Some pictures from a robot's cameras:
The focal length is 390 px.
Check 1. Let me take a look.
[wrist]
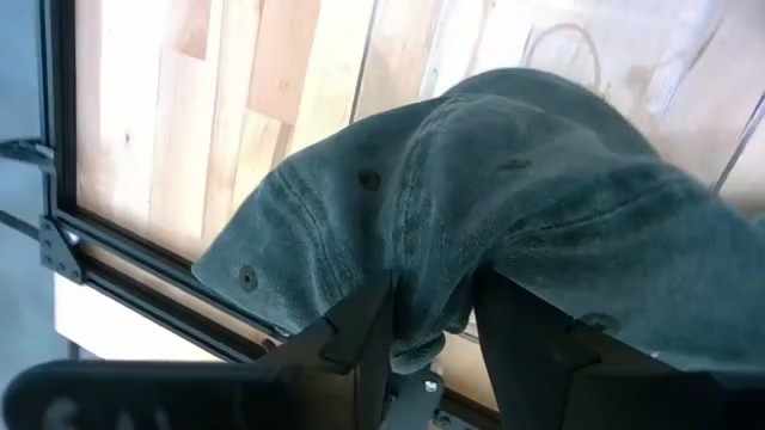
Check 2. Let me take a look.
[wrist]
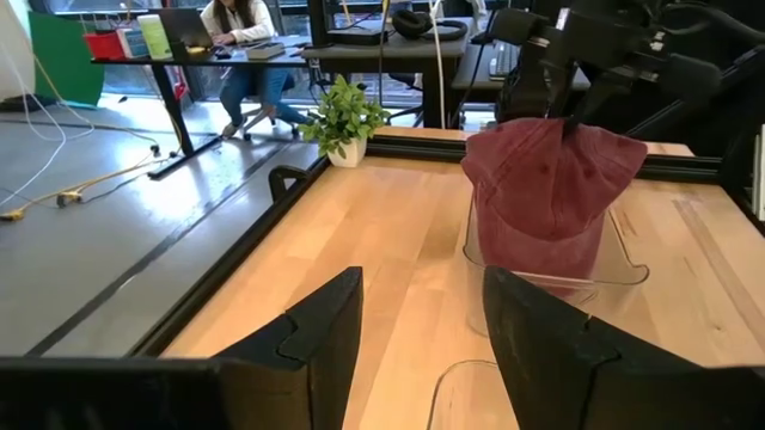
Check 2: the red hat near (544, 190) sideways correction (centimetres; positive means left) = -15.0
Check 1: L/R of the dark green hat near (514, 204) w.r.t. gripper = right
